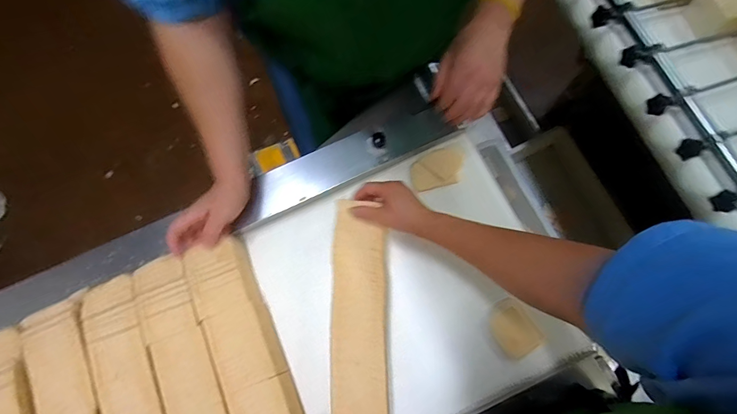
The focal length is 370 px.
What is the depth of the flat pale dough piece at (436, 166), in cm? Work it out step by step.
Edges: (410, 175), (463, 160)
True span ~ 9.5 cm
Span in pixels = sqrt((463 - 410)**2 + (175 - 160)**2) = 55 px
Distance from the camera = focal length * true span / span in pixels = 370 * 9.5 / 55 = 63.9 cm
